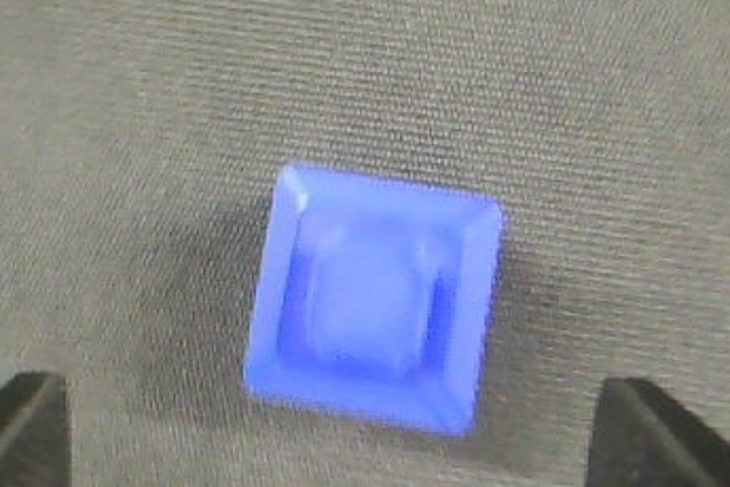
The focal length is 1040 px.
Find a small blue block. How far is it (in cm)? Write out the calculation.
Location: (375, 282)
Edges: (355, 415), (394, 181)
Size in the image = √((394 − 355)² + (415 − 181)²) = 237 px
Actual size ≈ 4.7 cm
Depth = focal length × actual size ÷ size in the image = 1040 × 4.7 ÷ 237 = 20.6 cm
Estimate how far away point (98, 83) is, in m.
0.29
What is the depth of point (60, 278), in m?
0.28
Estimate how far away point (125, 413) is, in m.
0.28
